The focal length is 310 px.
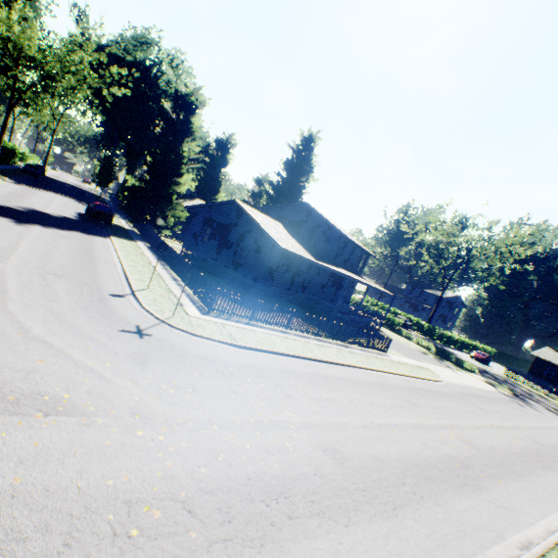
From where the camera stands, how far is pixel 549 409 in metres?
31.4

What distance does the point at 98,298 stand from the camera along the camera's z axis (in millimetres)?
11076

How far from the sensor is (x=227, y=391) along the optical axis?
337 inches

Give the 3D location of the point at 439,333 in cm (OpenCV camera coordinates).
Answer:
(2692, 916, 5410)

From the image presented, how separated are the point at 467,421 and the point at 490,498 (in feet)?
23.9

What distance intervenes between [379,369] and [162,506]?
50.6 ft

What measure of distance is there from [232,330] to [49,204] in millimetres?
24626

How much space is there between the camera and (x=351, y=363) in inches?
657

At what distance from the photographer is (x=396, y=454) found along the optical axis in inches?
363

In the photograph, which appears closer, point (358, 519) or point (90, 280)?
point (358, 519)

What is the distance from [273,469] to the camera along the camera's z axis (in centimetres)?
634

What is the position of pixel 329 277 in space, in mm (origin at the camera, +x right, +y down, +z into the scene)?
(5453, -168, 34543)

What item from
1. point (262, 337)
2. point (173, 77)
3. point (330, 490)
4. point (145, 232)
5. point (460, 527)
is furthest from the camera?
point (173, 77)

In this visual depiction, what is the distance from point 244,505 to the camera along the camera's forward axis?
5188 mm

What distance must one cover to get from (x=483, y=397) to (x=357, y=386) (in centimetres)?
1497

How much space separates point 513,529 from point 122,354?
1079cm

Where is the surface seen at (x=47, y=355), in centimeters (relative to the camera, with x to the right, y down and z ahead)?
(-511, 169, 670)

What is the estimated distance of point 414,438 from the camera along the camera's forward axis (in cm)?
1091

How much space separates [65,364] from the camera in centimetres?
666

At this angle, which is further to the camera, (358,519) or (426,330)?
(426,330)

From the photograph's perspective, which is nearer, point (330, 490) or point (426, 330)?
point (330, 490)

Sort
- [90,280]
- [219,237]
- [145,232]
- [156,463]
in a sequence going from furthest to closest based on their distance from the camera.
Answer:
[145,232] → [219,237] → [90,280] → [156,463]

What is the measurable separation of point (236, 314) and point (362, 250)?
25.3 meters
